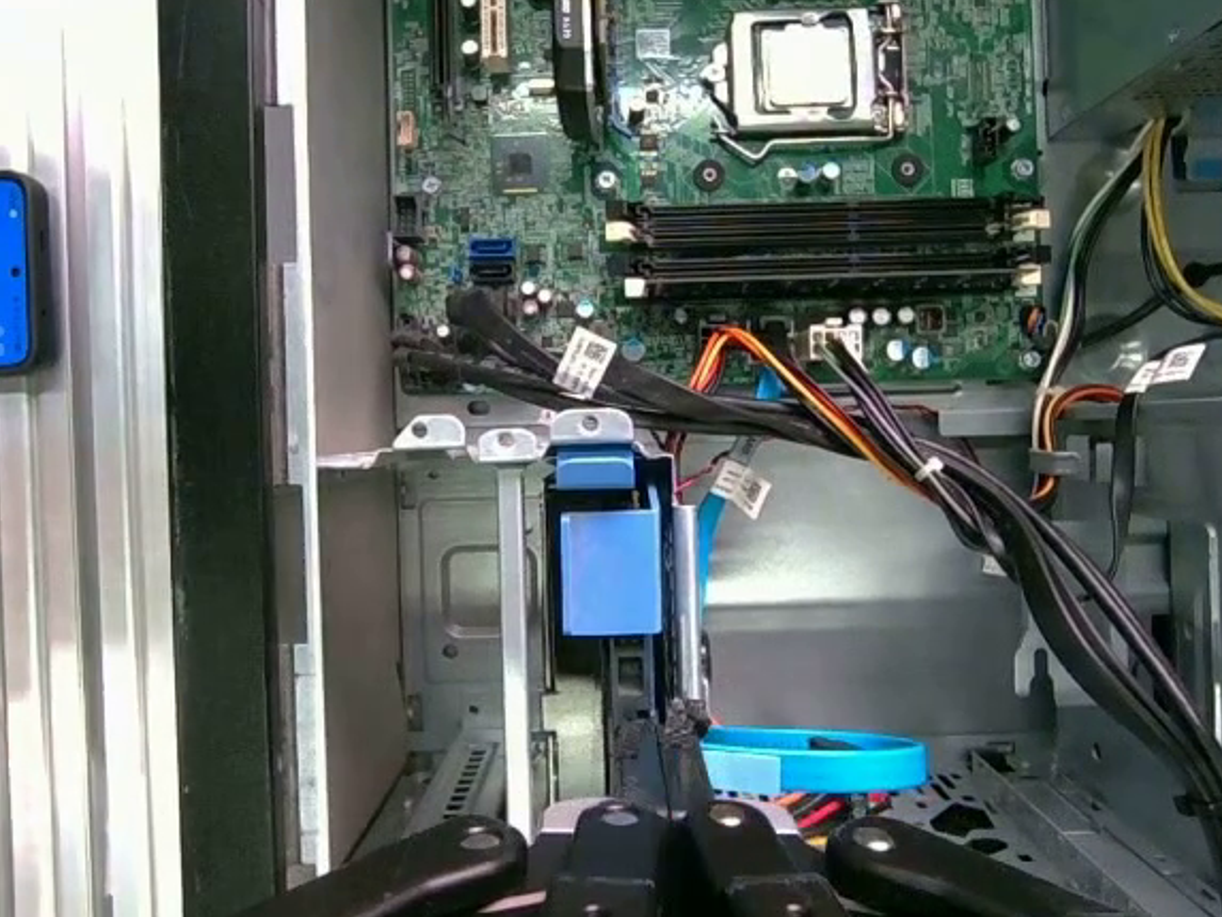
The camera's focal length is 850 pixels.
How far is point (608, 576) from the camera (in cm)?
17.8
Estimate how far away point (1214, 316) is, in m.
0.28
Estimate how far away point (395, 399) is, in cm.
32.1
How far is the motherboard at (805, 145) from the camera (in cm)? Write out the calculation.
True size ≈ 24.3 cm
Endpoints: (393, 145), (1037, 145)
Size in pixels = 1037 − 393 = 644 px
Distance = focal length × true size / size in pixels = 850 × 24.3 / 644 = 32.1 cm
